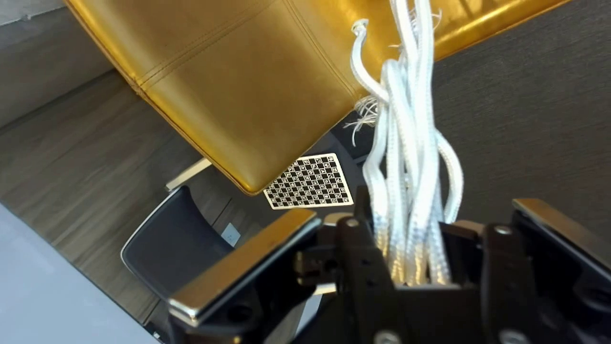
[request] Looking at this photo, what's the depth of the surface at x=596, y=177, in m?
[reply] 1.4
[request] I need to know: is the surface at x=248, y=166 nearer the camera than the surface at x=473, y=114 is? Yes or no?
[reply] yes
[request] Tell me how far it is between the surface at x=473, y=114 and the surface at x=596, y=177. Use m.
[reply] 0.5
